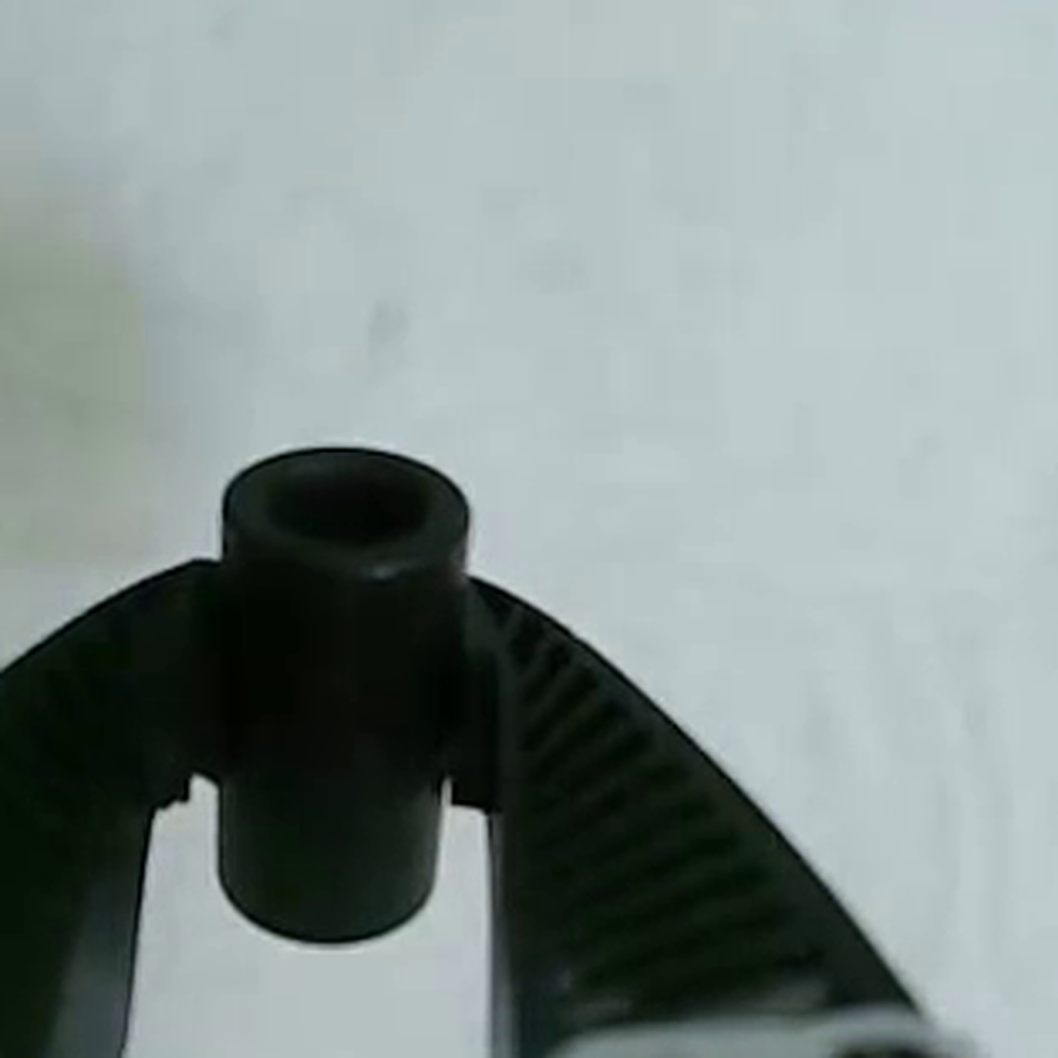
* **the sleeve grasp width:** 21 mm
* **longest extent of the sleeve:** 42 mm
